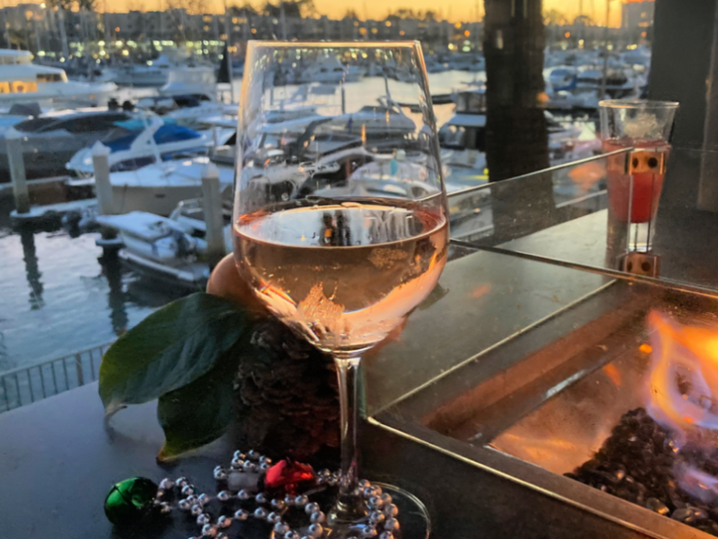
**Question:** Say how far the pine cone at (288, 397) is from the rim of wine glass at (336, 44). Answer in centimetres.
**Answer:** Approx. 19.0 centimeters

**Question:** Say how far the tall drinking glass at (635, 169) is from pixel (454, 460). Answer in centimetres.
**Answer:** Approx. 31.1 centimeters

**Question:** Say how far the wine glass stem at (349, 441) is from pixel (84, 465). Answer in centimetres.
**Answer:** Approx. 16.1 centimeters

**Question:** Say how far pixel (353, 81) is from pixel (183, 1). Answer in centimetres.
**Answer:** Approx. 66.3 centimeters

**Question:** At what distance from the camera does the pine cone at (288, 397) appear in centimetres?
**Answer:** Approx. 51.6 centimeters

**Question:** What depth would a depth sensor at the camera report for the wine glass stem at (349, 441) in centimetres?
**Answer:** Approx. 47.3 centimeters

**Question:** Does the tall drinking glass at (635, 169) fall at a range of less than 100 centimeters from the camera? Yes or no?
**Answer:** Yes

